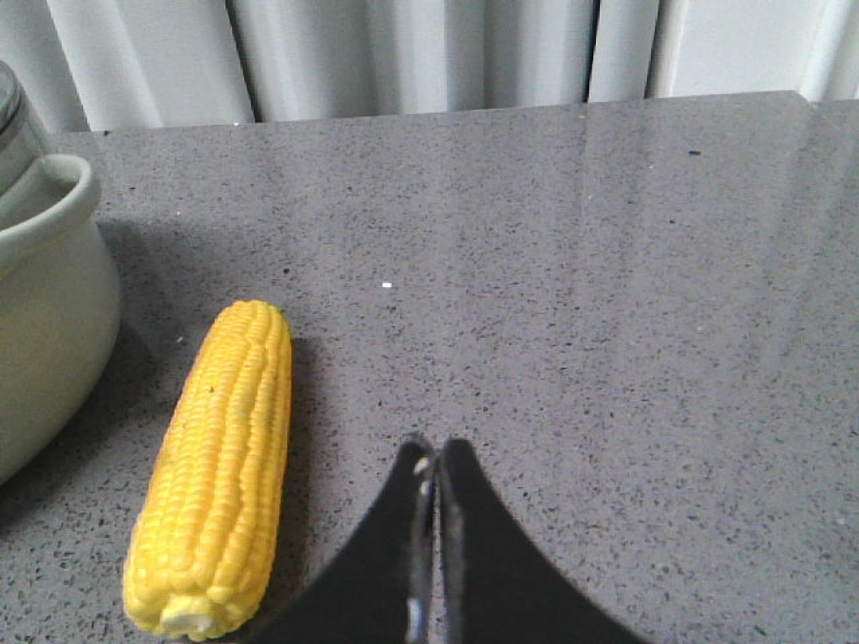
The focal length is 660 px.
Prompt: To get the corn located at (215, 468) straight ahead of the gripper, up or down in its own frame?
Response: Down

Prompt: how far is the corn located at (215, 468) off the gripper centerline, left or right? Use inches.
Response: Left: 3 in

